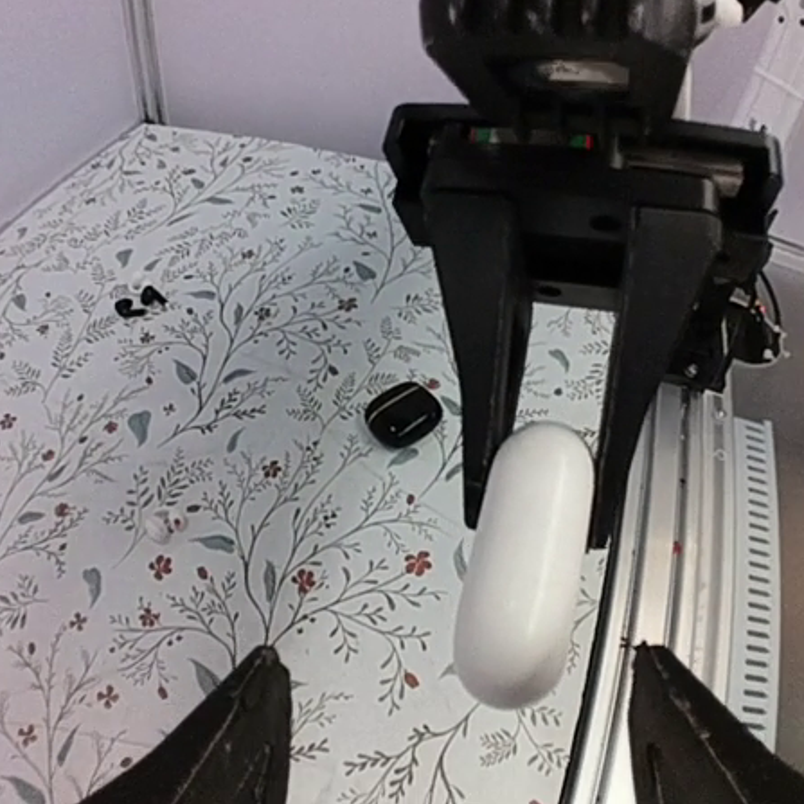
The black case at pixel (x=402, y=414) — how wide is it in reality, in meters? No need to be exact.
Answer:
about 0.05m
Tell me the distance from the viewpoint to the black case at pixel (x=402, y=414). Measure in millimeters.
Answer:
about 437mm
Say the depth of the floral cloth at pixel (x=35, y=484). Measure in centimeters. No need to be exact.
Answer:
about 37cm
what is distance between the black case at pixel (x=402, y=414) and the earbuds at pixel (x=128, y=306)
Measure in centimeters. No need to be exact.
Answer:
about 28cm
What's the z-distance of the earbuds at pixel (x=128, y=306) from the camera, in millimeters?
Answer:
about 499mm
